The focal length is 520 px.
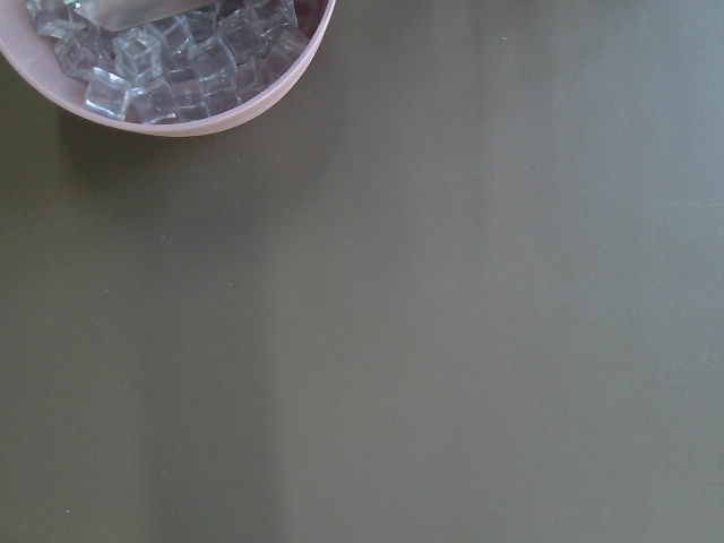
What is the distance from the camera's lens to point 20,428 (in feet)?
1.186

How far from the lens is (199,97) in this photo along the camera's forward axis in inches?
12.56

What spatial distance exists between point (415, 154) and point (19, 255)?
0.287 m

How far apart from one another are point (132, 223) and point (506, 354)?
28.0 cm

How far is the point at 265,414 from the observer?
36.8 centimetres

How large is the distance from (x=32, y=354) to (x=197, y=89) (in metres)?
0.217

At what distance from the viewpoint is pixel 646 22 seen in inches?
15.10

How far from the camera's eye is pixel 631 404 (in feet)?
1.236

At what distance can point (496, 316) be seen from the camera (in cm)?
37.5

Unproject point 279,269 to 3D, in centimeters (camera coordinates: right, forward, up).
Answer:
(-5.9, 37.0, 0.0)

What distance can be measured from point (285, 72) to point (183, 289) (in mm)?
171

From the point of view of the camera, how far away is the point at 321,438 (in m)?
0.369

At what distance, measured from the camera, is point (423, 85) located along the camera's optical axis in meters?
0.377

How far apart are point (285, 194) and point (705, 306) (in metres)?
0.315

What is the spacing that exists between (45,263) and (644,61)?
1.487ft

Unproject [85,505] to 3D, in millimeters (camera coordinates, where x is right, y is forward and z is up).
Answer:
(-193, 362, -164)

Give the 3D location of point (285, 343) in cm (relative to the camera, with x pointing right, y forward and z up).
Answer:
(-5.5, 36.9, -5.2)

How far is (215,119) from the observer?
10.93 inches
